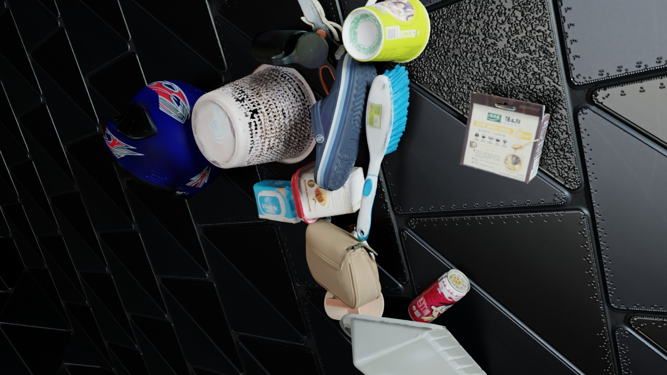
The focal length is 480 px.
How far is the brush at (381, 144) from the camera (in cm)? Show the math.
Edges: (387, 70), (366, 240)
Physical size parallel to the image plane ~ 31.1 cm
Apparent size = sqrt((387 - 366)**2 + (240 - 70)**2) = 171 px
Depth = focal length * physical size / apparent size = 480 * 31.1 / 171 = 87.3 cm
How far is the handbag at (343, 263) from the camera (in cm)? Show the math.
Edges: (305, 238), (381, 292)
Physical size parallel to the image plane ~ 19.0 cm
Apparent size = sqrt((381 - 305)**2 + (292 - 238)**2) = 93 px
Depth = focal length * physical size / apparent size = 480 * 19.0 / 93 = 98.1 cm
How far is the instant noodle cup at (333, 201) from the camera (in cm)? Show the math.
Edges: (290, 183), (364, 183)
Physical size parallel to the image plane ~ 15.1 cm
Apparent size = 364 - 290 = 74 px
Depth = focal length * physical size / apparent size = 480 * 15.1 / 74 = 97.9 cm
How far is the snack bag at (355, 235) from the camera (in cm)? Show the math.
Edges: (349, 224), (376, 260)
Physical size parallel to the image plane ~ 9.4 cm
Apparent size = sqrt((376 - 349)**2 + (260 - 224)**2) = 45 px
Depth = focal length * physical size / apparent size = 480 * 9.4 / 45 = 100.3 cm
